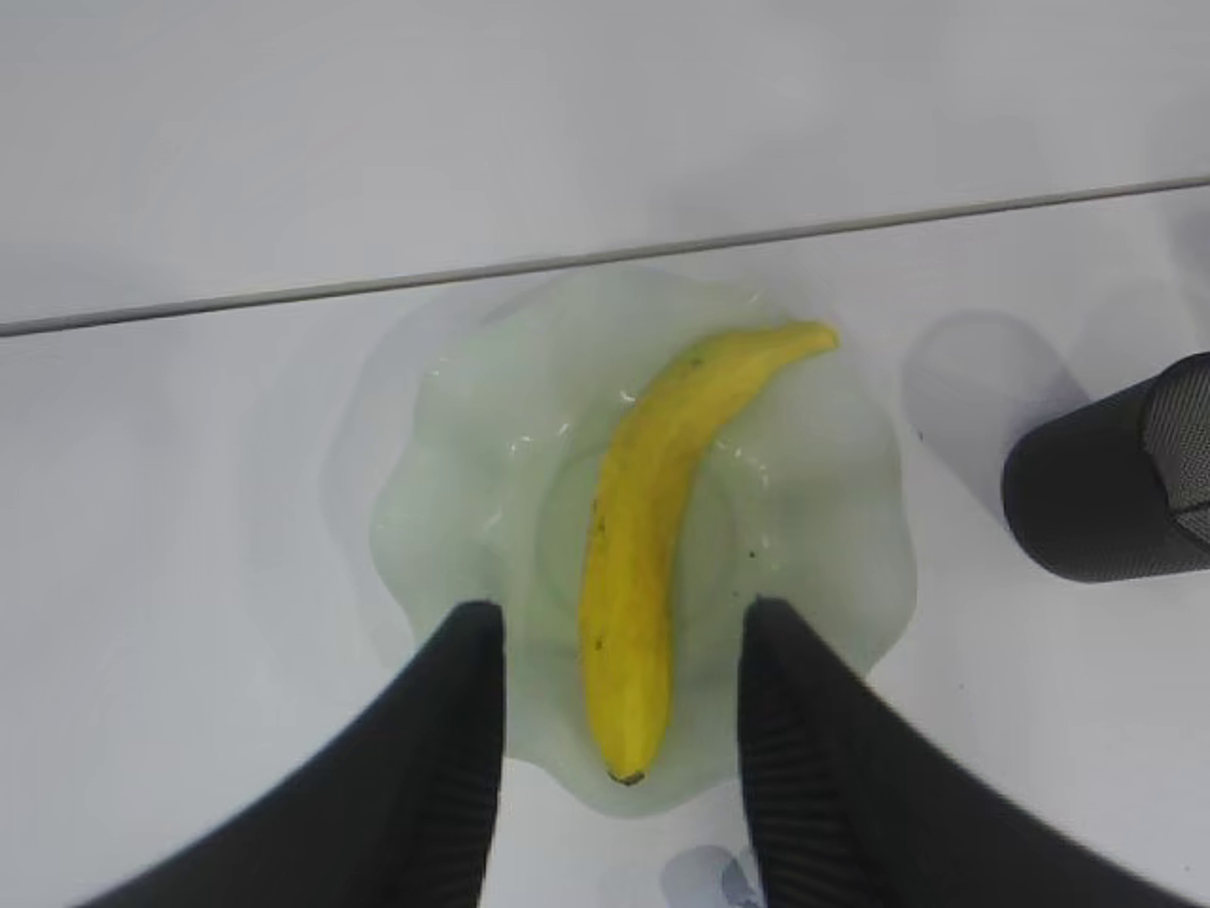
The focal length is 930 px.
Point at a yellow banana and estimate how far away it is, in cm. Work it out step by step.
Pixel: (655, 541)
Opposite edges: (586, 707), (752, 329)
Apparent size = √((752 − 586)² + (707 − 329)²) = 413 px
Physical size ≈ 16.9 cm
Distance = focal length × physical size ÷ apparent size = 930 × 16.9 ÷ 413 = 38.1 cm
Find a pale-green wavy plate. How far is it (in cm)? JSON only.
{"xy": [452, 407], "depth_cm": 38.9}
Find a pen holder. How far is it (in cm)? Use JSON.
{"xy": [1116, 504], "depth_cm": 36.8}
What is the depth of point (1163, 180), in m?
0.502
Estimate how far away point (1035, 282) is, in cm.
47.9
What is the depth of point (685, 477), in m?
0.404
